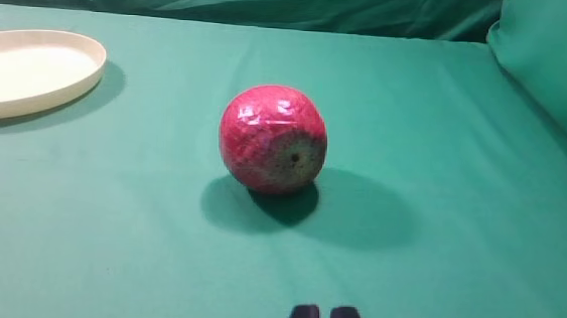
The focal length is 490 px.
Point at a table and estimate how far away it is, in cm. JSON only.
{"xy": [423, 302], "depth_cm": 29.0}
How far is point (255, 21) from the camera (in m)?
0.644
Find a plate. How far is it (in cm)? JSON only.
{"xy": [82, 64], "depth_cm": 49.6}
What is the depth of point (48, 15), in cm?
62.0
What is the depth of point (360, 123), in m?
0.451
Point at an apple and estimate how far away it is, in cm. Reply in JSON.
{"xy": [273, 136], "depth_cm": 31.1}
